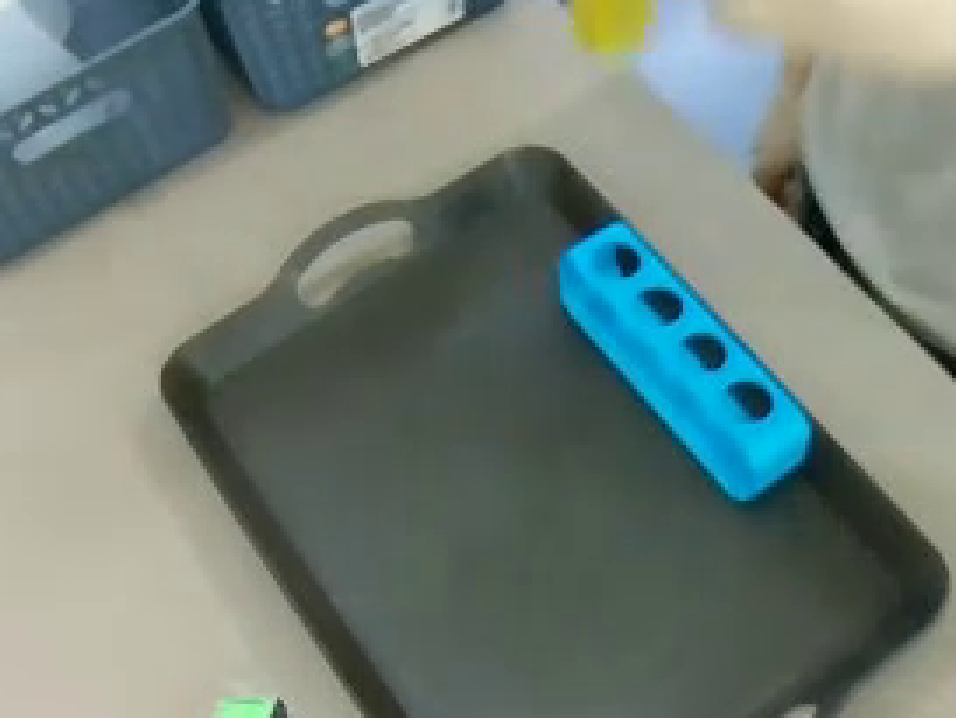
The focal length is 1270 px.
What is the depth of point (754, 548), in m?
0.676
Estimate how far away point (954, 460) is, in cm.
70.4
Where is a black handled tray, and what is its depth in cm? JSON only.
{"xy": [516, 579], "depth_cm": 67.0}
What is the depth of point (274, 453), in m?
0.714
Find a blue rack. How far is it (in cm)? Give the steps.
Position in the image: (688, 359)
Edge pixels: (577, 241), (787, 477)
Span in the image = sqrt((787 - 577)^2 + (477 - 241)^2) = 316 px
Real span ≈ 17.8 cm
Distance = focal length * real span / span in the image = 1270 * 17.8 / 316 = 71.5 cm
